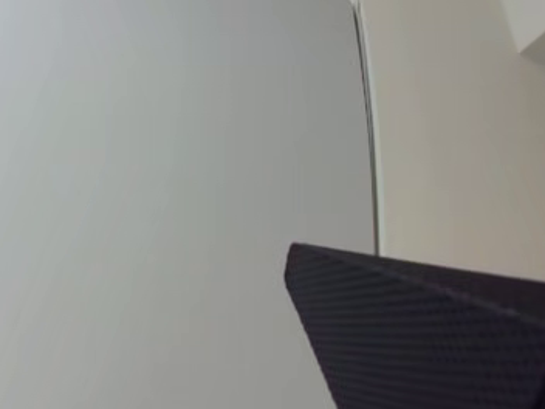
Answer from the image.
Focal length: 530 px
[request] So how far away from us is the spot at pixel (144, 75) in this picture?
A: 29.8 in
B: 7.8 in
C: 15.2 in
D: 4.0 in
[reply] A
[request] When you look at this picture and think about how far things are from the camera, which would you say is nearer, the spot at pixel (409, 225) or the spot at pixel (157, 267)?
A: the spot at pixel (409, 225)
B: the spot at pixel (157, 267)
[reply] B
[request] Estimate how far from the lens the spot at pixel (205, 200) is.
A: 29.3 in
B: 59.1 in
[reply] A
[request] Depth to the spot at pixel (73, 402), please.
A: 38.8 in
B: 23.3 in
[reply] B
[request] Please give distance of the spot at pixel (73, 402) from the spot at pixel (205, 200).
A: 24.0 in
B: 12.8 in
[reply] B
